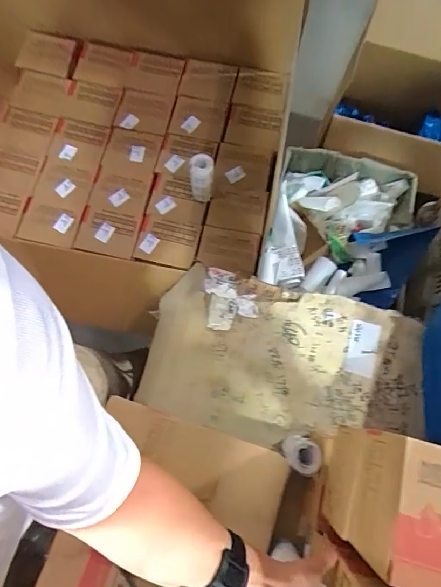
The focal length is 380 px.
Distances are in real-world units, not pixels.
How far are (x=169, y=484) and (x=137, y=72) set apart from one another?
3.033 feet

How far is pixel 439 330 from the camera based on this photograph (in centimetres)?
69.2

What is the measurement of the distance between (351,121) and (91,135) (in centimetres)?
69.2

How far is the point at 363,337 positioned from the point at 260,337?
7.76 inches

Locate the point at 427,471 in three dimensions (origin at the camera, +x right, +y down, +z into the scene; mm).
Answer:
(198, 171, 368)

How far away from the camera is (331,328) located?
738 millimetres

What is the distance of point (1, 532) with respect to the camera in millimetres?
424

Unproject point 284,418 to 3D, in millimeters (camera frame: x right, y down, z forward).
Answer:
(117, 227, 696)

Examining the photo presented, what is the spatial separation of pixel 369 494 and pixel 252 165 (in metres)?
0.706

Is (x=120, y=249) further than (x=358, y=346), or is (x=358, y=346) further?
(x=120, y=249)

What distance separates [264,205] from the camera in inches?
33.65

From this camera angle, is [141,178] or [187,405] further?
[141,178]

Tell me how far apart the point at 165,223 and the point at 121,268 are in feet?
0.452

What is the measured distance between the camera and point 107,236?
2.763 ft

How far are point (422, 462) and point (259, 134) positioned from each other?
2.571 feet

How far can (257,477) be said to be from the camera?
0.634m

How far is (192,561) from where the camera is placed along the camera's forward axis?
14.42 inches

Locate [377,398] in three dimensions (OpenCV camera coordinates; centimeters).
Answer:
(28.8, 19.3, 70.2)

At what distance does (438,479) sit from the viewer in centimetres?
36.6

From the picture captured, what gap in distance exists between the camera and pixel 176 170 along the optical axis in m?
0.862

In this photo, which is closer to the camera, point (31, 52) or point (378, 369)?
point (378, 369)

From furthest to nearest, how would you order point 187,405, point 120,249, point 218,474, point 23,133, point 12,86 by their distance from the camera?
point 12,86, point 23,133, point 120,249, point 187,405, point 218,474

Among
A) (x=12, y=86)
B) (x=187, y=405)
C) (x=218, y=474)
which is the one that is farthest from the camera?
(x=12, y=86)
